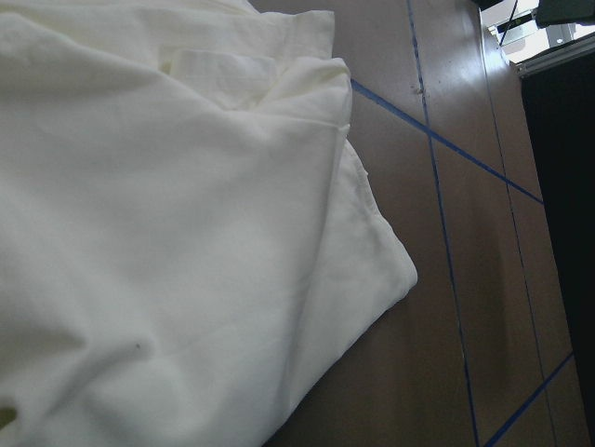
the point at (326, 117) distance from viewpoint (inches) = 11.6
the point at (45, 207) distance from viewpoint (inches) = 6.9
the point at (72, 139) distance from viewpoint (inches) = 7.4
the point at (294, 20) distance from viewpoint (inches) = 12.9
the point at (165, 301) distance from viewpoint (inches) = 8.0
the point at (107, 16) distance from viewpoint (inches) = 8.3
